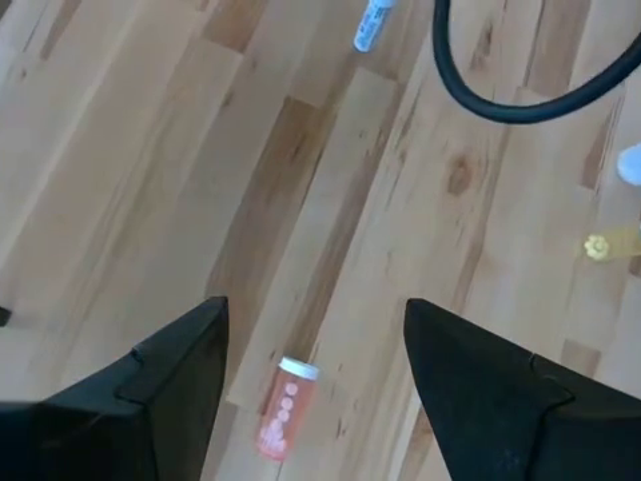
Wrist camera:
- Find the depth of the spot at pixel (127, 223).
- The depth is 30.4cm.
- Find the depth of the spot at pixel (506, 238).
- The depth is 35.5cm.
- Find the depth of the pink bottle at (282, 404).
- The depth is 29.9cm.
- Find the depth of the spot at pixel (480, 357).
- The depth is 7.7cm.
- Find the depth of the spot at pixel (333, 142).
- The depth is 34.5cm.
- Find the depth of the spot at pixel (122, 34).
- The depth is 32.9cm.
